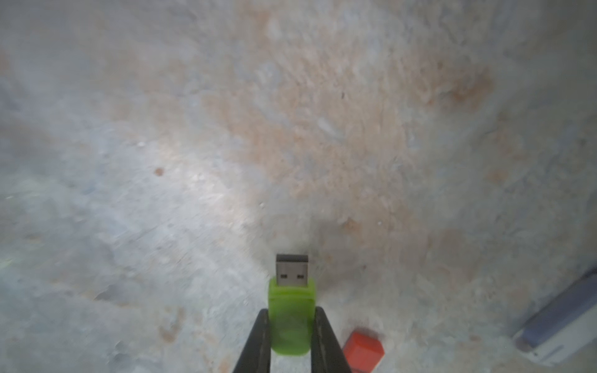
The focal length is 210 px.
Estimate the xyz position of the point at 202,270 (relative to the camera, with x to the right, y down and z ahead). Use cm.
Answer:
(-4.6, 3.6, 11.0)

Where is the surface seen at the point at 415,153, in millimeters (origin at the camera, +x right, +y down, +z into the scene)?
(50, -16, 84)

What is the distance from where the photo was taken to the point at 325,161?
0.088m

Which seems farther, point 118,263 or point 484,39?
point 118,263

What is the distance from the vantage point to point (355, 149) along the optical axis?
3.36 inches

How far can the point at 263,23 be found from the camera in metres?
0.073

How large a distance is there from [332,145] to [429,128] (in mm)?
38

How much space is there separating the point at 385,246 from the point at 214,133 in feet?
0.296

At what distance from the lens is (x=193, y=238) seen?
104 mm

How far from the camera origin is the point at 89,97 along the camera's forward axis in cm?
8.6

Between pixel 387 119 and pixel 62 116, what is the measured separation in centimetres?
13.4

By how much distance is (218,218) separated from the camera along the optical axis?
0.327ft

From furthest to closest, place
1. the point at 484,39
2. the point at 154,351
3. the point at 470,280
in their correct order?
the point at 154,351 → the point at 470,280 → the point at 484,39

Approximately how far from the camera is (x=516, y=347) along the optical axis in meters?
0.111

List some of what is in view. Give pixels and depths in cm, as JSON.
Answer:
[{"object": "red drive", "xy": [363, 350], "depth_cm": 11.1}, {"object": "green usb drive", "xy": [292, 298], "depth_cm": 8.4}]

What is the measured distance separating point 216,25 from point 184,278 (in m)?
0.109

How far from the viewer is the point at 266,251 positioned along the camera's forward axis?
0.104 meters

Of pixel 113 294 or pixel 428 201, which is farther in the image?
pixel 113 294
